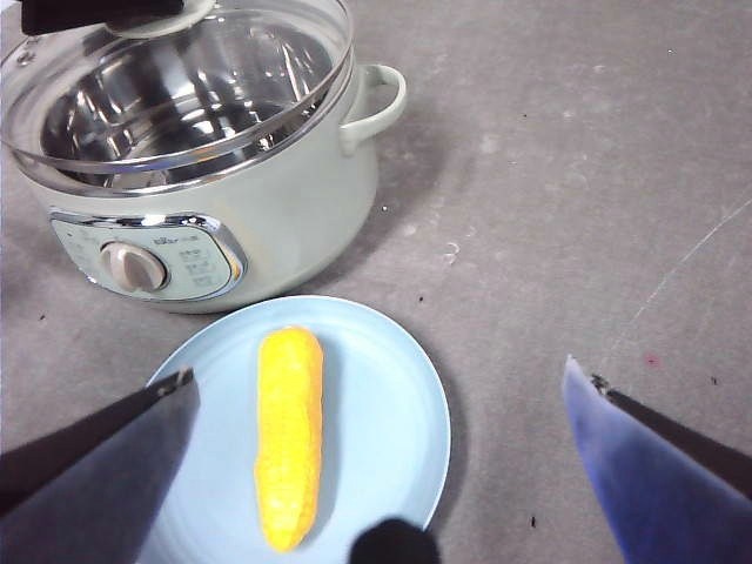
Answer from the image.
camera-frame move from the steamer seen at (316,207) to the lid seen at (176,111): 13.4 cm left, 9.7 cm up and 10.6 cm forward
If the corn were picked up and set down at the lid, it would have traveled across the image to the left.
the lid is the destination; in depth from the camera, the corn goes farther
direction to move the lid to reach the plate seen at (394,404), left or right: right
Looking at the image, the steamer is positioned relative to the plate seen at (394,404) in this vertical direction: up.
Sliding the corn over to the lid would move it in the image in this vertical direction: up.
